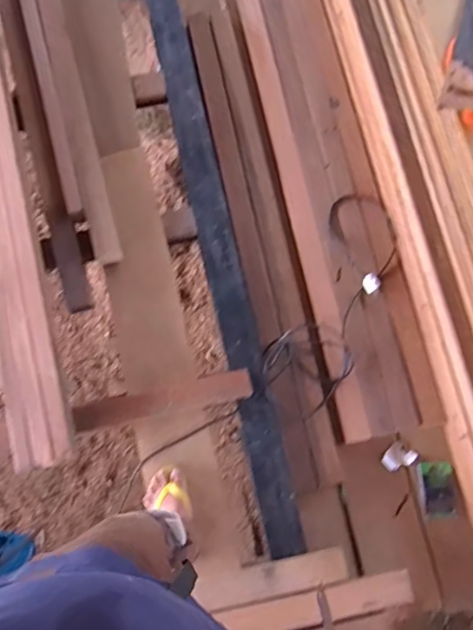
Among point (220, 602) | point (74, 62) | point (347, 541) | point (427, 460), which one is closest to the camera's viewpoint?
point (220, 602)

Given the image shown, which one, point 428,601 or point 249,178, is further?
point 249,178

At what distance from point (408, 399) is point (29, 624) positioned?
1319mm

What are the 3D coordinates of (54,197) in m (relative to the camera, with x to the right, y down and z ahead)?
(-0.517, -0.324, 1.483)

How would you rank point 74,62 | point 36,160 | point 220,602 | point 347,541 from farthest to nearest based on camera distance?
1. point 74,62
2. point 36,160
3. point 347,541
4. point 220,602

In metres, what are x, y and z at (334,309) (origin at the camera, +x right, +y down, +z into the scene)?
(0.286, -0.009, 1.487)

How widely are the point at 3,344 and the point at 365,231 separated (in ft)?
3.55

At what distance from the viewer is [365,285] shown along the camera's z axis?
4.936 ft

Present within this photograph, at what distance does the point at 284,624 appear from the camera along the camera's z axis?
44.13 inches

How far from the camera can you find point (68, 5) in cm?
182.6

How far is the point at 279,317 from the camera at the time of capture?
4.985 ft

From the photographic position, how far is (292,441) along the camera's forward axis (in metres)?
1.40

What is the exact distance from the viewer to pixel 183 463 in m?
1.26

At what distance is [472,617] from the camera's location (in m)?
1.95

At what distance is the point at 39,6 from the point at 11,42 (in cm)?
18.5

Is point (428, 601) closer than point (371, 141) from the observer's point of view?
Yes

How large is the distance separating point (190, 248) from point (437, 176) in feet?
3.86

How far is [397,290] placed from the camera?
58.95 inches

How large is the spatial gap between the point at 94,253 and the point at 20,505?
4.299 feet

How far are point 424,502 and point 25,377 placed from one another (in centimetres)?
113.1

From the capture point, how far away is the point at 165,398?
1.29 m

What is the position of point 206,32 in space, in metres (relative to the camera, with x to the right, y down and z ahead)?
(-0.107, -0.980, 1.915)
